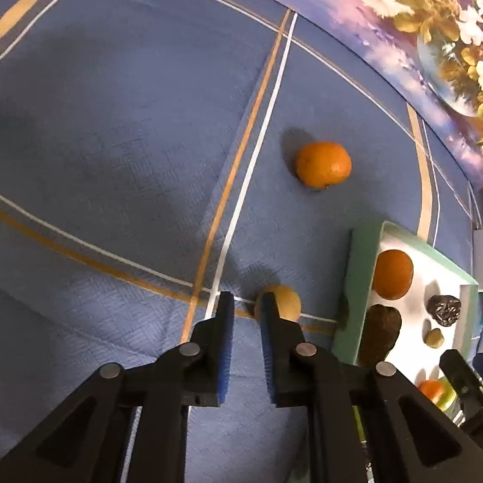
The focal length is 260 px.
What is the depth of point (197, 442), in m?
0.116
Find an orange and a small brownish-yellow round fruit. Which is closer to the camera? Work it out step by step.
Orange: at (323, 164), depth ≈ 14.6 cm
Small brownish-yellow round fruit: at (287, 300), depth ≈ 12.5 cm
Comparison: 12.5 < 14.6
Answer: small brownish-yellow round fruit
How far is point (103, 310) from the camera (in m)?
0.109
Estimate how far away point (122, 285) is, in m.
0.115
